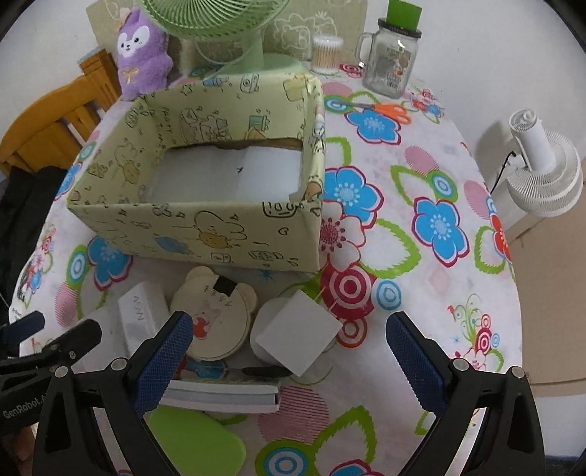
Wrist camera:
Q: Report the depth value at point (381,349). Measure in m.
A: ~0.173 meters.
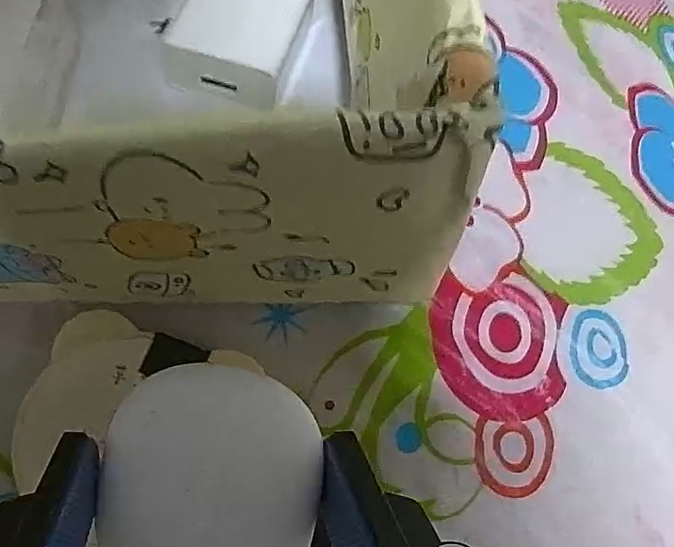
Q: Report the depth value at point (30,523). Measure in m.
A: ~0.075 meters.
